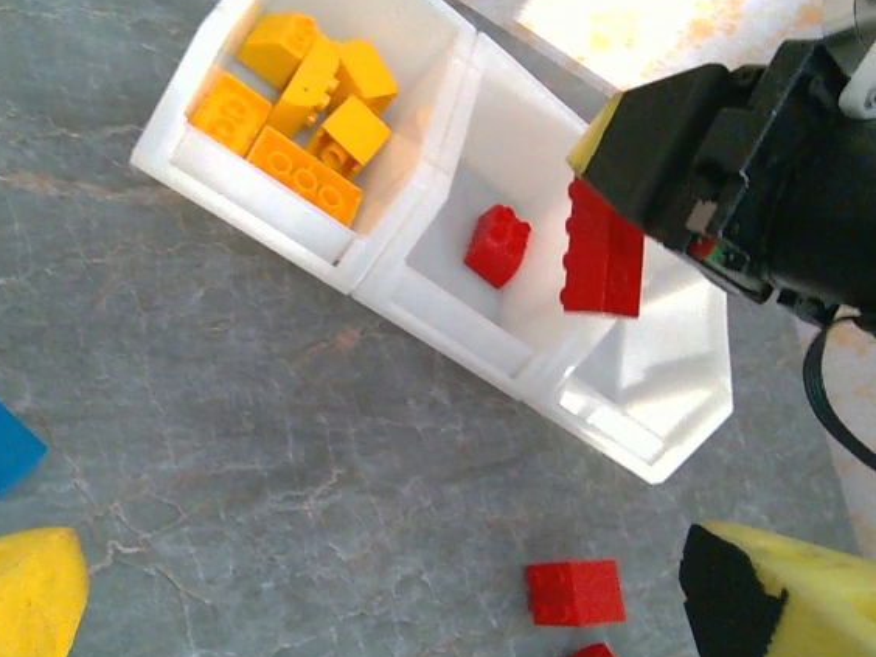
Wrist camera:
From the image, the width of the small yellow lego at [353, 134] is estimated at 4.1 centimeters.
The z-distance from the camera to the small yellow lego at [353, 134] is 34.1 centimeters.
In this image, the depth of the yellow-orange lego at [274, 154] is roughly 31.7 centimeters.
